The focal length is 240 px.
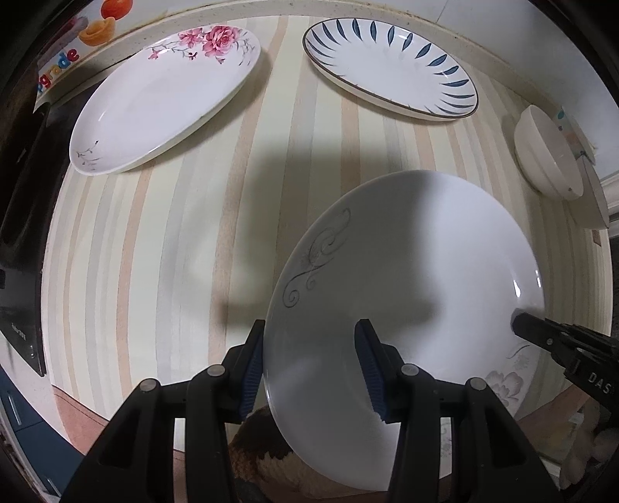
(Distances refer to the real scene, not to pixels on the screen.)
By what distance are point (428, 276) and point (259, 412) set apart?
161 mm

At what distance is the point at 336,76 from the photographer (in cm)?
17.3

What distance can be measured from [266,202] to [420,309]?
0.479 ft

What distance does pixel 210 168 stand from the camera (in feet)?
0.588

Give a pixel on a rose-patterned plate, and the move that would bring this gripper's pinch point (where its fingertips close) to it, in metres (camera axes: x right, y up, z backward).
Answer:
(163, 101), offset (-0.172, 0.221, -0.057)

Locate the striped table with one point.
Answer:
(155, 252)

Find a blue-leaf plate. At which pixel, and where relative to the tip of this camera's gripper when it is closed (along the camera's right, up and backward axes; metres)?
(391, 66), offset (0.103, 0.287, -0.086)

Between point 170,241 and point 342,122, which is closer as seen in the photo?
point 170,241

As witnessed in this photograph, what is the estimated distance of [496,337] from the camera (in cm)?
16.9

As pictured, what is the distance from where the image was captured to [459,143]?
20.6 cm

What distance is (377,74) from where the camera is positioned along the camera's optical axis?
21.2 cm

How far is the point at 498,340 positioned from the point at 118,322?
0.352 metres

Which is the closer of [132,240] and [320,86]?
[132,240]

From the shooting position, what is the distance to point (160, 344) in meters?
0.156

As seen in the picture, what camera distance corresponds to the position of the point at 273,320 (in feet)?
0.346

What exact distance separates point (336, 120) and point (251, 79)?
0.363ft

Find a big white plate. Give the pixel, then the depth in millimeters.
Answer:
[406, 294], 164 millimeters

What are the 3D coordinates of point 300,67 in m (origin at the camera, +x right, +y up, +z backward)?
(-0.013, 0.222, -0.204)

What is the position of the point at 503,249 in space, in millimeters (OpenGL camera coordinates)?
(161, 10, -151)

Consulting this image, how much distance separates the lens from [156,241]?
0.548 feet
